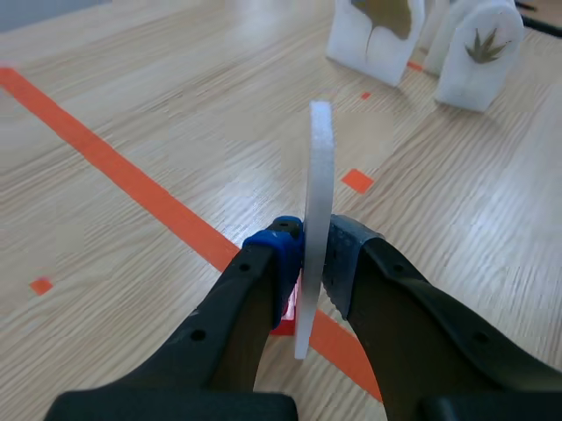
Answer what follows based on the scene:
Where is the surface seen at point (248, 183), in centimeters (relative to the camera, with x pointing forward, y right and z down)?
(25.3, -2.6, -2.5)

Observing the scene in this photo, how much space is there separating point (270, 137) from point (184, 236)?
4.54 inches

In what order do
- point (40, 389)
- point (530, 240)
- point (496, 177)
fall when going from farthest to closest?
point (496, 177) > point (530, 240) > point (40, 389)

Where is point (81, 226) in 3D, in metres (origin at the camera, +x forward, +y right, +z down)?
(0.219, -0.130, 0.006)

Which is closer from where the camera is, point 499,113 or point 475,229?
point 475,229

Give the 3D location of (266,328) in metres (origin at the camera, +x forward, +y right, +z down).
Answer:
(0.122, -0.006, 0.039)

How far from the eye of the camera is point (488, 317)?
0.669 feet

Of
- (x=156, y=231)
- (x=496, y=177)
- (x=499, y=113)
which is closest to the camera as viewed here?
(x=156, y=231)

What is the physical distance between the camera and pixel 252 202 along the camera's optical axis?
0.243 m

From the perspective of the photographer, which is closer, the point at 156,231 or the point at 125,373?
the point at 125,373

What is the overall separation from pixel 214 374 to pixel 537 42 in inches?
22.49

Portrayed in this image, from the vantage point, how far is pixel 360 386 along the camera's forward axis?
0.175 meters

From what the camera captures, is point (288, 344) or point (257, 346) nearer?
point (257, 346)

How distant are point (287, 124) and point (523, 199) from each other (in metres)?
0.199

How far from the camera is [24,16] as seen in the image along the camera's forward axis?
395 mm

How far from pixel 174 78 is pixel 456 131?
0.878 feet

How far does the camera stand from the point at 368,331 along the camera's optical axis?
4.77 inches

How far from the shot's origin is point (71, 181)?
0.791 feet

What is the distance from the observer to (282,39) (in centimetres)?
39.2

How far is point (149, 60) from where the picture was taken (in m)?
0.343

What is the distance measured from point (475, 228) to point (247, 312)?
0.691 ft

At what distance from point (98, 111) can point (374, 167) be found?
9.22 inches

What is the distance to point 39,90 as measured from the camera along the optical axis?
0.986 feet
